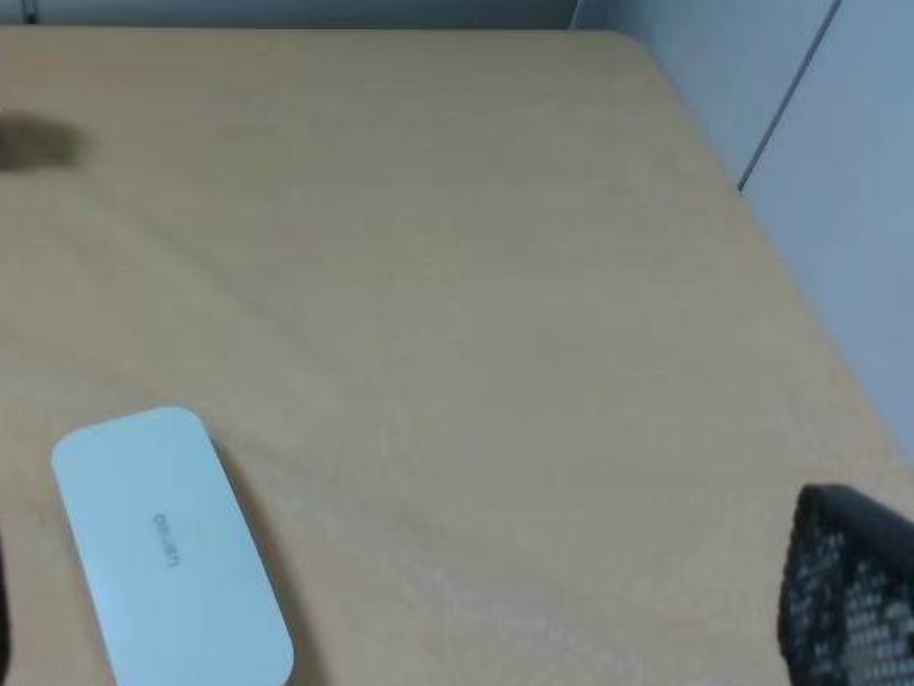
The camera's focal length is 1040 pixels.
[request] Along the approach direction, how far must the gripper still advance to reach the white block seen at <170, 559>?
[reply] 21.2 centimeters
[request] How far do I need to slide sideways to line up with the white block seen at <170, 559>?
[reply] 6.6 centimeters left
